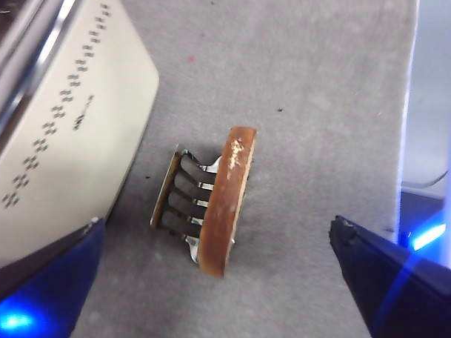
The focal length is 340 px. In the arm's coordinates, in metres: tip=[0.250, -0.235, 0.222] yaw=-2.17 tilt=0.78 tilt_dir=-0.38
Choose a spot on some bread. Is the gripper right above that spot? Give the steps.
Bread: at (228, 197)
Where the gripper would land: (267, 272)
Offset right in the image ≈ -0.008 m
Offset up in the image ≈ 0.033 m
Image right, in the arm's axes = (cos(yaw), sin(yaw)) = (cos(-2.17), sin(-2.17)) = (-0.564, -0.826)
Image up, in the arm's axes = (-sin(yaw), cos(yaw)) = (0.826, -0.564)
Move = offset right × image right + offset up × image up = -0.008 × (-0.564, -0.826) + 0.033 × (0.826, -0.564) = (0.032, -0.012) m
New position = tip + move = (0.250, -0.235) + (0.032, -0.012) = (0.282, -0.247) m
Length of the move = √(0.032² + (-0.012)²) = 0.034 m
Lined up (within 0.02 m)? 0.034 ≥ 0.02, so no
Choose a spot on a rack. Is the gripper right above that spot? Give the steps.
Rack: at (178, 199)
Where the gripper would land: (267, 272)
Offset right in the image ≈ -0.089 m
Offset up in the image ≈ 0.076 m
Image right, in the arm's axes = (cos(yaw), sin(yaw)) = (cos(-2.17), sin(-2.17)) = (-0.564, -0.826)
Image up, in the arm's axes = (-sin(yaw), cos(yaw)) = (0.826, -0.564)
Move = offset right × image right + offset up × image up = -0.089 × (-0.564, -0.826) + 0.076 × (0.826, -0.564) = (0.113, 0.031) m
New position = tip + move = (0.250, -0.235) + (0.113, 0.031) = (0.363, -0.204) m
Length of the move = √(0.113² + 0.031²) = 0.117 m
Lined up (within 0.02 m)? 0.117 ≥ 0.02, so no
